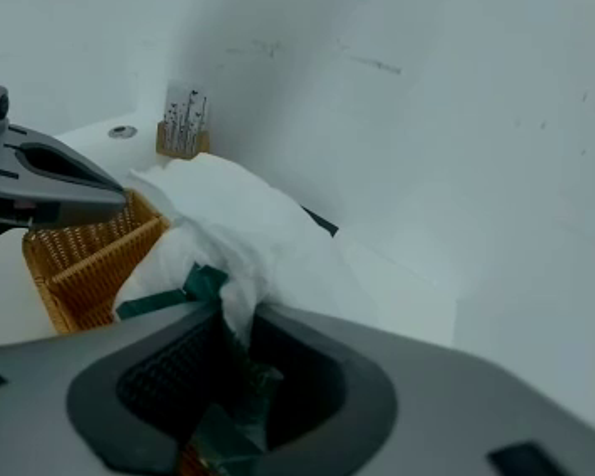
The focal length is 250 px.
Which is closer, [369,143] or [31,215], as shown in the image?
[31,215]

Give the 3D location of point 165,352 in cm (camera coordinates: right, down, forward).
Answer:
(-3.8, 3.7, 6.9)

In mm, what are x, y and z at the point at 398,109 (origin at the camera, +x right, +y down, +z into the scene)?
(125, -144, 274)

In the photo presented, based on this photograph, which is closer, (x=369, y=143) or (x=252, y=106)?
(x=369, y=143)

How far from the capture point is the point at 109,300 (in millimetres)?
225

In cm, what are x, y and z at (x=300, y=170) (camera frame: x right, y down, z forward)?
(0.7, -10.3, 38.3)

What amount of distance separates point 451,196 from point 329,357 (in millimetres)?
301

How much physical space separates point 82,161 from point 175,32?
37.2 centimetres

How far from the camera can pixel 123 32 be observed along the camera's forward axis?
37.7cm

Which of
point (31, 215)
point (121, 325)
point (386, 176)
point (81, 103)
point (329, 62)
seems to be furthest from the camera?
point (81, 103)

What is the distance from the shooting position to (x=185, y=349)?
3.19 inches

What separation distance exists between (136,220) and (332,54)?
311 mm

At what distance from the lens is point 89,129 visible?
41.7 cm

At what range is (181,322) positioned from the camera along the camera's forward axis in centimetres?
8.4

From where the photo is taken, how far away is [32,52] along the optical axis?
1.196 feet

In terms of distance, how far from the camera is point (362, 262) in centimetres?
37.7

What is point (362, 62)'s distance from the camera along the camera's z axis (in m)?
0.257

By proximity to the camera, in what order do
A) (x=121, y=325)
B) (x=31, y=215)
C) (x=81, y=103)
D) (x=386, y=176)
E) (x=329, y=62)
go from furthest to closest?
(x=81, y=103) > (x=386, y=176) > (x=329, y=62) > (x=31, y=215) > (x=121, y=325)

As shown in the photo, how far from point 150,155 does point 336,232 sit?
0.372 meters

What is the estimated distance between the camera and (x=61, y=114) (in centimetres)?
51.0

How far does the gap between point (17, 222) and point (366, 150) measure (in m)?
0.364

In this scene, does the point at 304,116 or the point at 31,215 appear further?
the point at 304,116

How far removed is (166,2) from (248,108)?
27.9 centimetres
